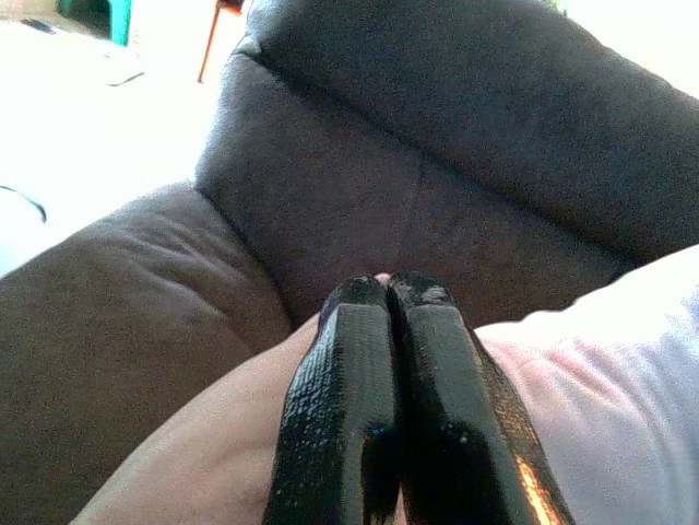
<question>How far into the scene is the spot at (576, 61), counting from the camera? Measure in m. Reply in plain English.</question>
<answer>Somewhere near 0.493 metres.</answer>
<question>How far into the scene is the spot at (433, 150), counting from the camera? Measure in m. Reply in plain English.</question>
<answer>Somewhere near 0.540 metres.</answer>
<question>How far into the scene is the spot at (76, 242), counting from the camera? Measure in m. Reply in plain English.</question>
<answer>Somewhere near 0.439 metres.</answer>
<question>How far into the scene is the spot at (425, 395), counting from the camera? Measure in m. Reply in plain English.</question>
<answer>Somewhere near 0.060 metres.</answer>
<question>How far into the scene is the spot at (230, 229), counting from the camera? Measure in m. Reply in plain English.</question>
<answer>Somewhere near 0.549 metres.</answer>
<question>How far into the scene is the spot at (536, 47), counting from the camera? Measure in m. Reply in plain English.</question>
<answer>Somewhere near 0.483 metres.</answer>
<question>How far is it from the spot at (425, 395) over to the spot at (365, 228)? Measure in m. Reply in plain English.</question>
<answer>~0.483 metres</answer>
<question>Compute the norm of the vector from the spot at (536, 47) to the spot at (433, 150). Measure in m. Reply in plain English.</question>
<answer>Roughly 0.155 metres in a straight line.</answer>
